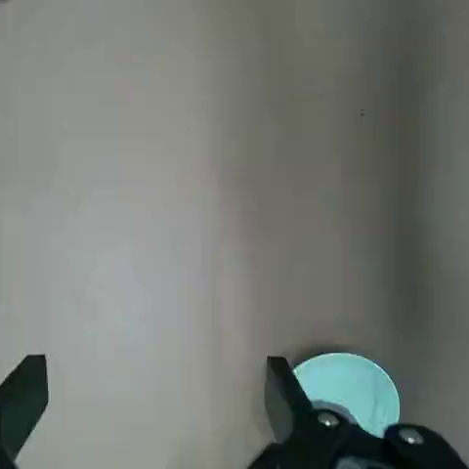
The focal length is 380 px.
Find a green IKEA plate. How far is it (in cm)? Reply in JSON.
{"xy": [351, 387], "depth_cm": 61.1}
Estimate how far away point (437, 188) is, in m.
0.568
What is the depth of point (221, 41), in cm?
54.7
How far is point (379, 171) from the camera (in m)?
0.567
